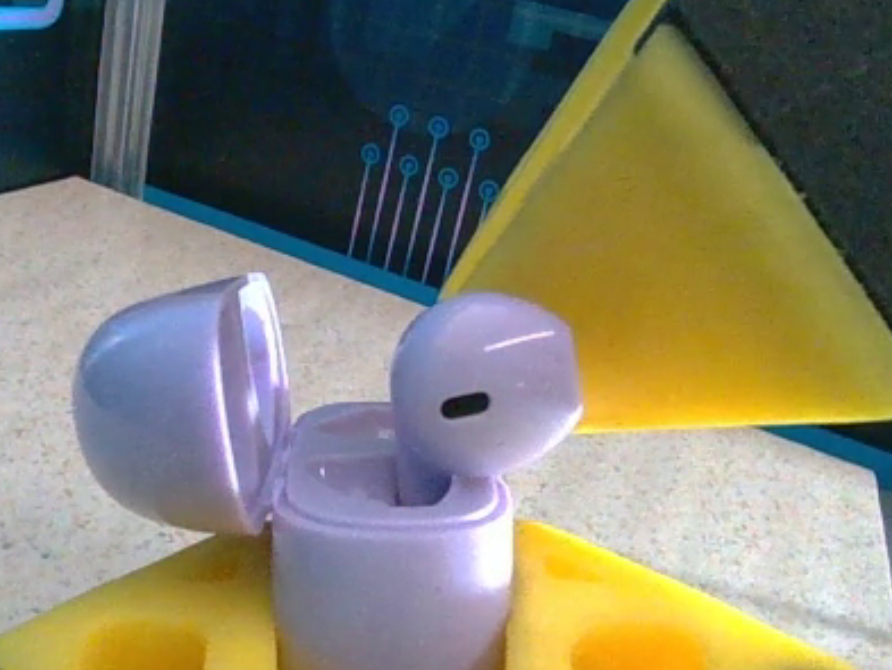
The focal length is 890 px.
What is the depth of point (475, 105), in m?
0.717
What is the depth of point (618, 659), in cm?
6.9
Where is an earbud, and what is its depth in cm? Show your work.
Location: (486, 371)
Opposite edges: (394, 403), (579, 388)
Size in pixels = sqrt((579 - 394)^2 + (403 - 388)^2) = 186 px
Real size ≈ 1.6 cm
Depth = focal length * real size / size in pixels = 890 * 1.6 / 186 = 7.7 cm
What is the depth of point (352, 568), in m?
0.065
